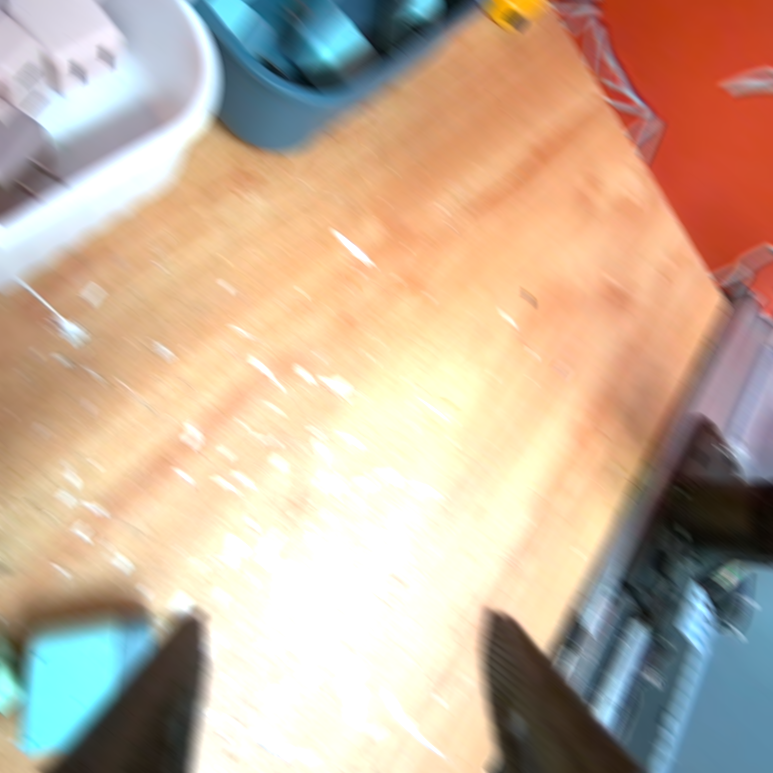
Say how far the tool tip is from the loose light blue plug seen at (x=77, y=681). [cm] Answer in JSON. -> {"result_cm": 15.1}
